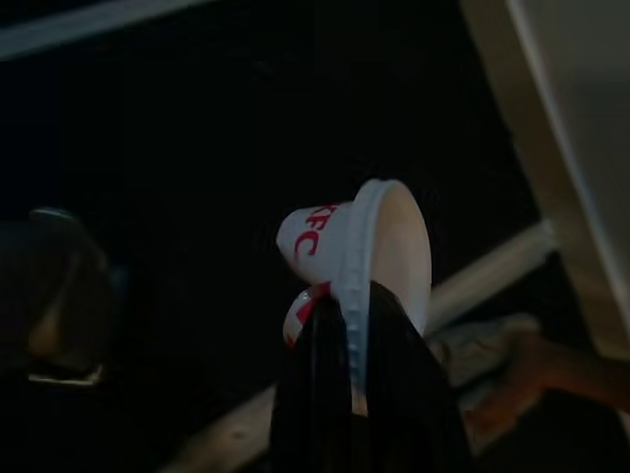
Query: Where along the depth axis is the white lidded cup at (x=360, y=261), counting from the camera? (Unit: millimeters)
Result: ~93 mm
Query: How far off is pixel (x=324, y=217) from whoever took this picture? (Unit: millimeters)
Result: ~138 mm
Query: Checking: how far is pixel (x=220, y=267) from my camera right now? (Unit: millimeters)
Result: ~510 mm
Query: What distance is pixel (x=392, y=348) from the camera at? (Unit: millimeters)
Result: ~76 mm
